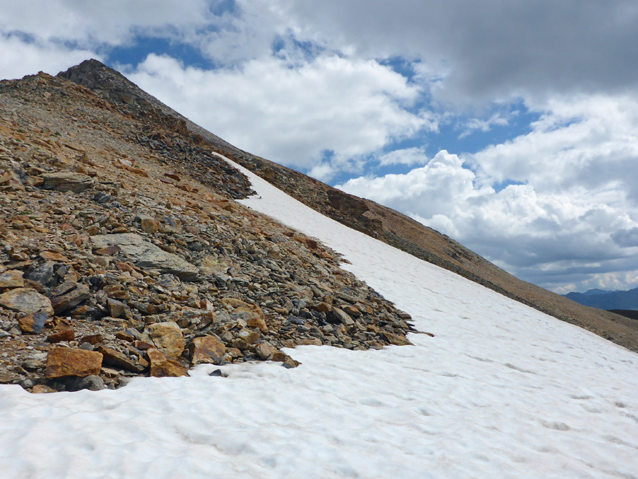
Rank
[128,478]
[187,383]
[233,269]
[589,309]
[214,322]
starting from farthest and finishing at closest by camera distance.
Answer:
1. [589,309]
2. [233,269]
3. [214,322]
4. [187,383]
5. [128,478]

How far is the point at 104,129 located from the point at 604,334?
37.1m

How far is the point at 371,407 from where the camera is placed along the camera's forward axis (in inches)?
209

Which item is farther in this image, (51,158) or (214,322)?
(51,158)

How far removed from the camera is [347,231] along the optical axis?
21508mm

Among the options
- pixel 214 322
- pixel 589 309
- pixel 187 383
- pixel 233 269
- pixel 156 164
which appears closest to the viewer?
pixel 187 383

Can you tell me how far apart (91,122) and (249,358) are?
20.8 meters

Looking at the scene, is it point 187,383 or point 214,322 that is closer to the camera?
point 187,383

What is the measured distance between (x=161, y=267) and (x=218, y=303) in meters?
1.56

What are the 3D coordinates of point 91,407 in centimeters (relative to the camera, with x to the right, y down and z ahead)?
(-256, 189, 402)

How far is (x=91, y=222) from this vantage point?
8.24 m

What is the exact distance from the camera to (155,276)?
24.6ft

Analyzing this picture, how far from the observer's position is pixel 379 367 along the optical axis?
7.00 meters

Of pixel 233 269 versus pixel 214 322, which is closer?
pixel 214 322

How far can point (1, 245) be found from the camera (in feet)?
20.8

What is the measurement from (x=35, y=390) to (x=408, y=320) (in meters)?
8.59

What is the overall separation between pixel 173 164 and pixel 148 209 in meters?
11.6

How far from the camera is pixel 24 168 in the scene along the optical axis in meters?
9.05

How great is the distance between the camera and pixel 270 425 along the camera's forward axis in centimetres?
435

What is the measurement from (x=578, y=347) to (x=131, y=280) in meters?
13.7

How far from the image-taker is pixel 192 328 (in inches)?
256

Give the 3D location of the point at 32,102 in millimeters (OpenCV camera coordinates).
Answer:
(-16158, -7740, 19739)

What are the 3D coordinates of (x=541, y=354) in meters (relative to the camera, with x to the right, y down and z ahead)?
(6.29, 3.24, 10.15)
